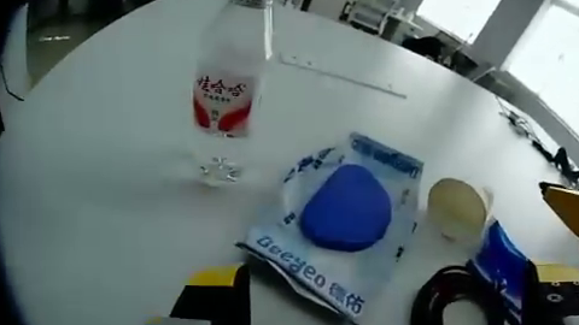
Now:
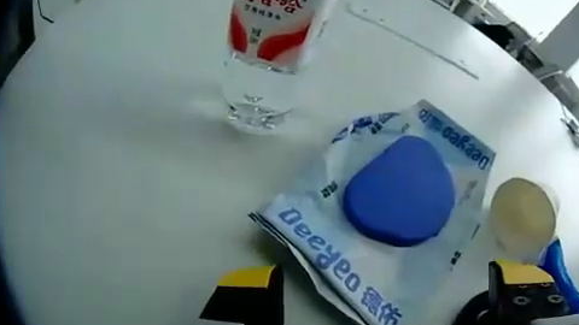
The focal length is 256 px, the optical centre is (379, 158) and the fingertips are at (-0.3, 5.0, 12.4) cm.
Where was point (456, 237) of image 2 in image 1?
[398, 236]
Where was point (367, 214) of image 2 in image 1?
[322, 231]
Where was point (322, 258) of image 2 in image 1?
[293, 266]
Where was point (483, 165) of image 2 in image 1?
[413, 174]
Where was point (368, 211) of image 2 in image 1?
[323, 228]
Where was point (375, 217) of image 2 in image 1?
[329, 232]
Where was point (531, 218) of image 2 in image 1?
[464, 209]
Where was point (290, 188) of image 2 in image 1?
[258, 222]
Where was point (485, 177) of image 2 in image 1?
[417, 184]
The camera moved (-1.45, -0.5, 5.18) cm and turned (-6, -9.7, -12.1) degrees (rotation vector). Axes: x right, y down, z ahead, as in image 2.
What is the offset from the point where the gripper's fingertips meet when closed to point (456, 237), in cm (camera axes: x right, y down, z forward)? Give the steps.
Match in image 1: (398, 236)
Lens distortion: too large to triangulate
Depth ≈ 18.2 cm
Right of the camera ≈ 5.9 cm
Down from the camera ≈ 6.0 cm
Offset = (right, down, depth) - fingertips = (5.9, 6.0, 18.2) - (-0.3, 5.0, 12.4) = (6.2, 1.0, 5.8) cm
Would closing now pinch that exact spot? no
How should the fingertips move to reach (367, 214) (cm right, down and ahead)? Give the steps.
Match in image 1: (322, 231)
Lens distortion: too large to triangulate
Depth ≈ 16.1 cm
Right of the camera = (x - centre x) × depth / focal length = (367 - 379) × 16.1 / 256 = -0.8 cm
Down from the camera = (y - centre y) × depth / focal length = (214 - 158) × 16.1 / 256 = 3.5 cm
Offset = (right, down, depth) - fingertips = (-0.8, 3.5, 16.1) - (-0.3, 5.0, 12.4) = (-0.5, -1.5, 3.7) cm
Would closing now pinch that exact spot? no
